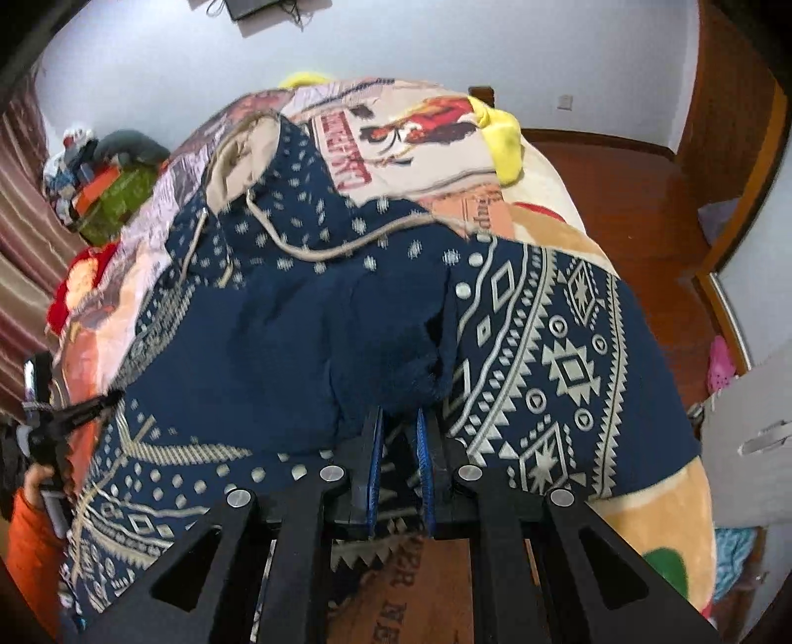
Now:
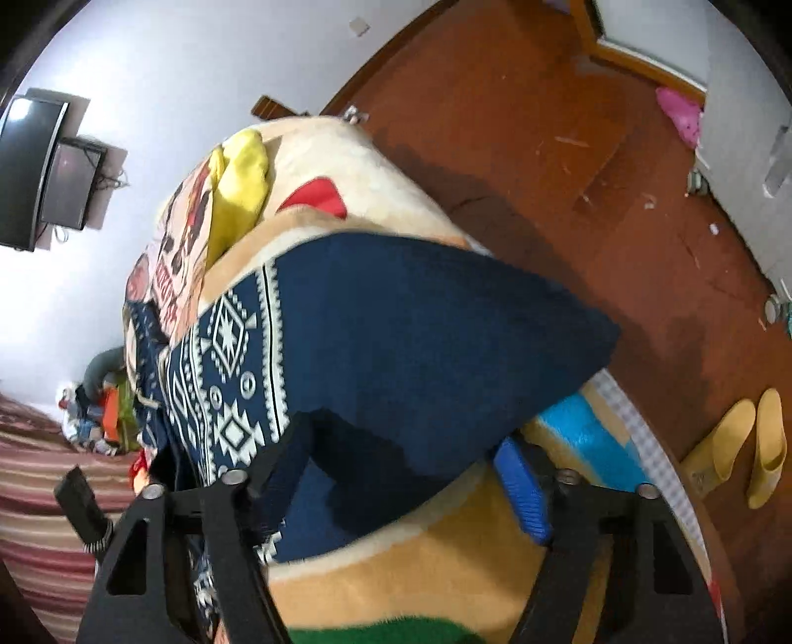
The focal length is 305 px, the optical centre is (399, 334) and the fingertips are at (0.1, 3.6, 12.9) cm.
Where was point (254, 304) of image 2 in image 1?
[603, 293]
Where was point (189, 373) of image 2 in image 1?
[535, 281]
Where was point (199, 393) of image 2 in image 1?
[537, 306]
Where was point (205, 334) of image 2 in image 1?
[563, 270]
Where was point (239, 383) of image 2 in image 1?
[592, 337]
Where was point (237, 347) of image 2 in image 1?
[588, 308]
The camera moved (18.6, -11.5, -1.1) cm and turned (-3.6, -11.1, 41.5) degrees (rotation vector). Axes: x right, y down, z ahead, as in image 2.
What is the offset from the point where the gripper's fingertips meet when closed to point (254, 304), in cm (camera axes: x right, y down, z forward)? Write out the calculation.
In image 1: (603, 293)
Lens distortion: too large to triangulate
Depth ≈ 14.9 cm
Right of the camera ≈ -7.7 cm
Down from the camera ≈ -1.6 cm
From the fingertips = (right, down, depth) - fingertips = (-7.7, -1.6, 14.9) - (0.1, 3.6, 12.9) = (-7.8, -5.2, 2.0) cm
Is that point where the fingertips would close? no
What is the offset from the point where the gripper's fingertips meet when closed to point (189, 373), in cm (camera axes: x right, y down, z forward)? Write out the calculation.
In image 1: (535, 281)
Lens distortion: too large to triangulate
Depth ≈ 15.0 cm
Right of the camera ≈ -12.5 cm
Down from the camera ≈ 2.3 cm
From the fingertips = (right, down, depth) - fingertips = (-12.5, 2.3, 15.0) - (0.1, 3.6, 12.9) = (-12.6, -1.3, 2.1) cm
Is that point where the fingertips would close? no
